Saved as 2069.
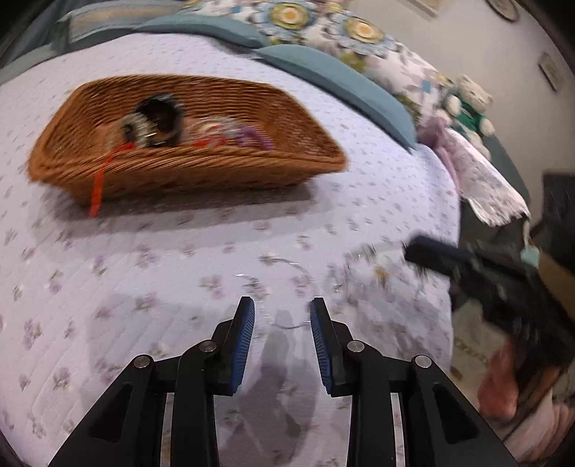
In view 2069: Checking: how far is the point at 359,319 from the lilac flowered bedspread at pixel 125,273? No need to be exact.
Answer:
7 inches
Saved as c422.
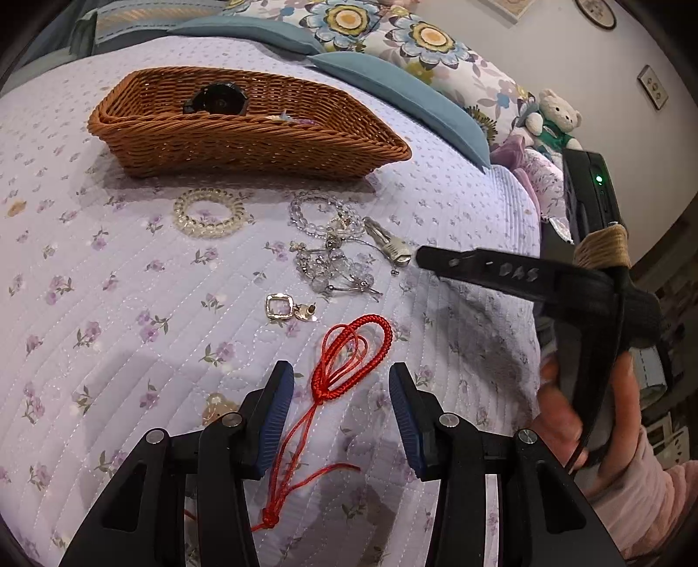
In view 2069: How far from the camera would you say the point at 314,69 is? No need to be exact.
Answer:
23 inches
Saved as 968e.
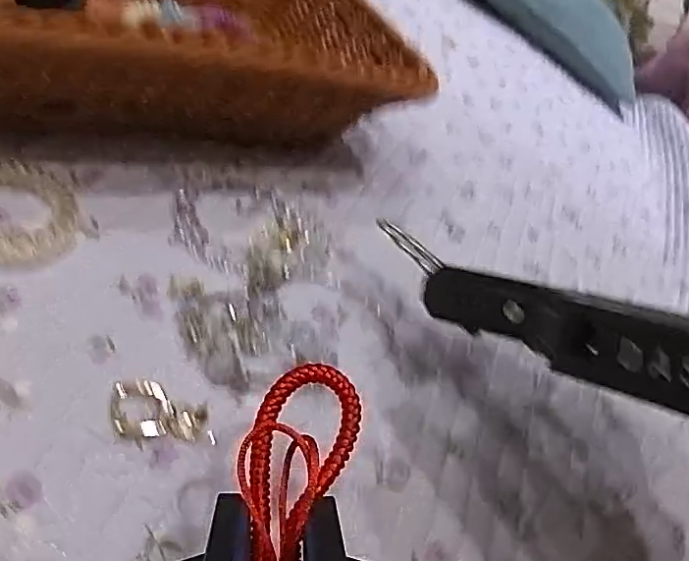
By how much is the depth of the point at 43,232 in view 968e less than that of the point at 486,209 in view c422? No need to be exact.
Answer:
12 inches
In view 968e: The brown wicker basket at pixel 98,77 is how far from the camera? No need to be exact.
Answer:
8 inches
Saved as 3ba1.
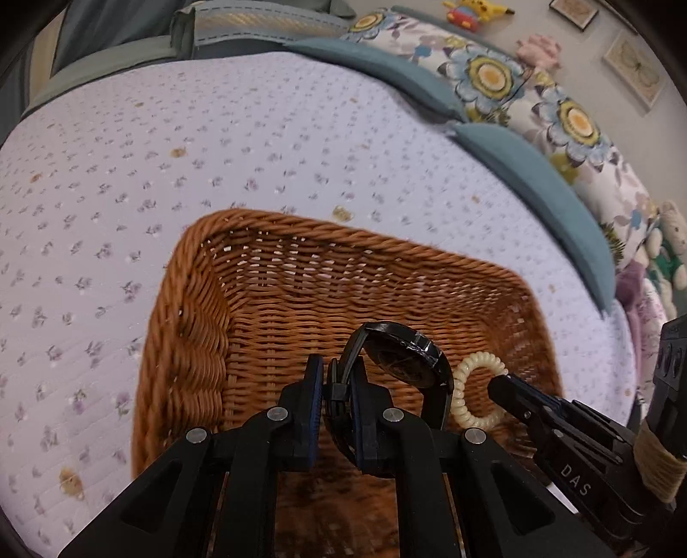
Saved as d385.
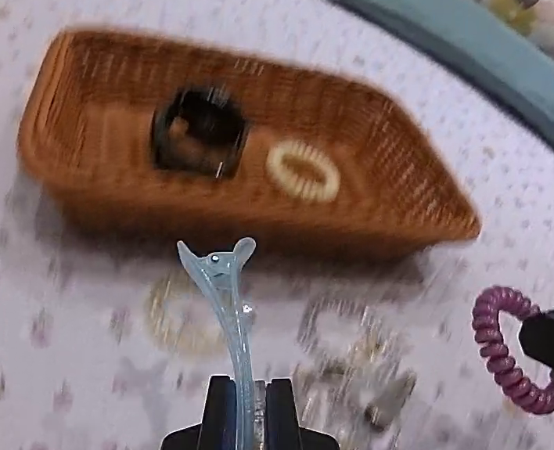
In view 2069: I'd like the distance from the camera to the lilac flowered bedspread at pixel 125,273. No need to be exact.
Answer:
5 inches
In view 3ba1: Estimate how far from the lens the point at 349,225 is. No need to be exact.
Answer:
10 inches
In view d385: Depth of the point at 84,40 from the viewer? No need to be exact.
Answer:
12 inches
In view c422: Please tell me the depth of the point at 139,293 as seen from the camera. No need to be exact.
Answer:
4 inches
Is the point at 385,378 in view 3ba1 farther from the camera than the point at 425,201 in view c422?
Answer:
No
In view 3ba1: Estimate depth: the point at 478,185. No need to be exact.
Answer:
18 inches
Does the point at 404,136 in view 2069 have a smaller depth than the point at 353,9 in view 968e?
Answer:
No
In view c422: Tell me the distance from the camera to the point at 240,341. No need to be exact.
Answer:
5 inches
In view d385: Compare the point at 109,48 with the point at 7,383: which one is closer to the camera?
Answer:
The point at 7,383
